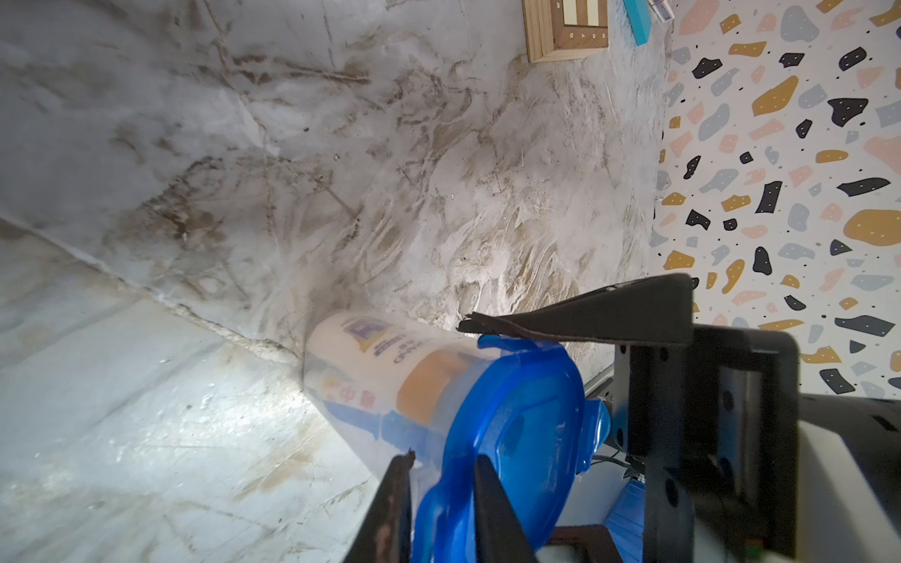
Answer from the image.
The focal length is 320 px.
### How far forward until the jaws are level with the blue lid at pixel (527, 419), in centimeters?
2.1 centimeters

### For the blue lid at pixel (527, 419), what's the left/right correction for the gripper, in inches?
right 1.2 inches

